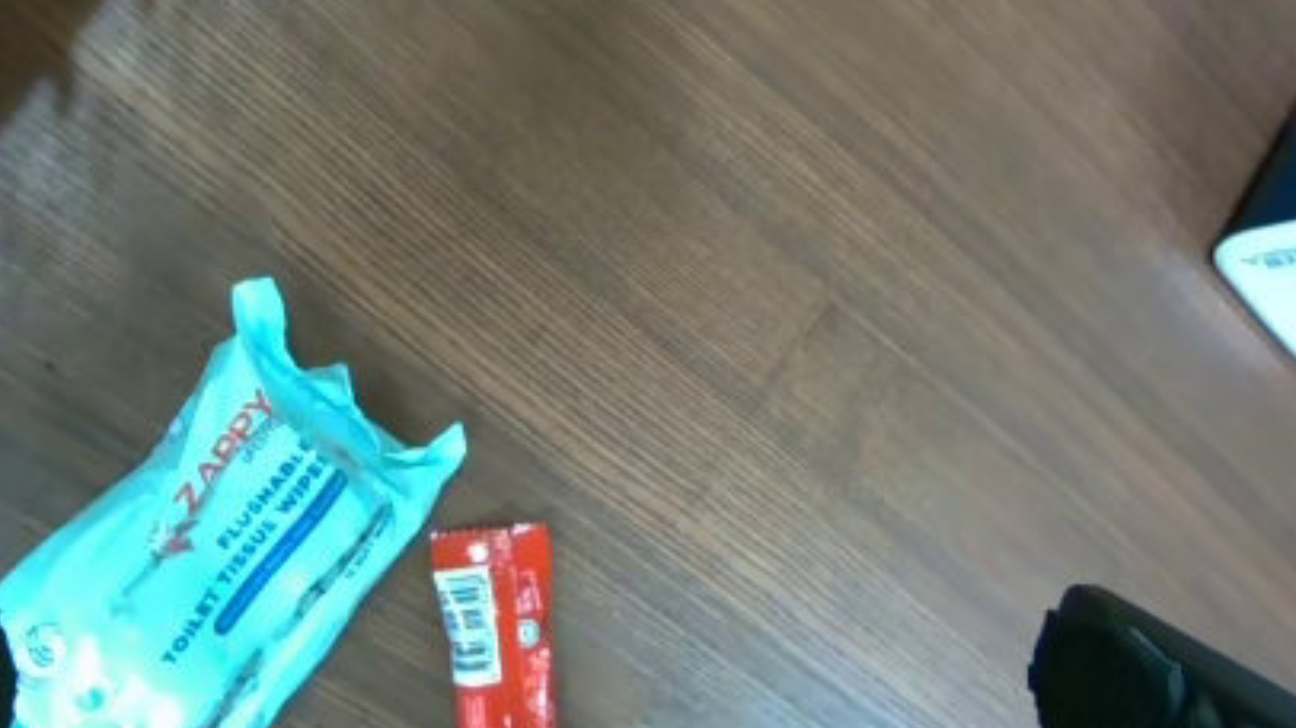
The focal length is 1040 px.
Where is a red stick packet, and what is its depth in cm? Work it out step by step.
Position in the image: (496, 563)
Edge pixels: (456, 693), (552, 687)
Size in the image = sqrt((552 - 456)^2 + (693 - 687)^2) = 96 px
Real size ≈ 2.8 cm
Distance from the camera = focal length * real size / size in the image = 1040 * 2.8 / 96 = 30.3 cm
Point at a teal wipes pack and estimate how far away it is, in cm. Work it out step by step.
Position in the image: (177, 611)
Edge pixels: (106, 496), (322, 654)
Size in the image = sqrt((322 - 106)^2 + (654 - 496)^2) = 268 px
Real size ≈ 6.6 cm
Distance from the camera = focal length * real size / size in the image = 1040 * 6.6 / 268 = 25.6 cm
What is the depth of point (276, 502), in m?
0.252
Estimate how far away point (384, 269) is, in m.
0.297
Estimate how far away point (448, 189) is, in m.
0.305
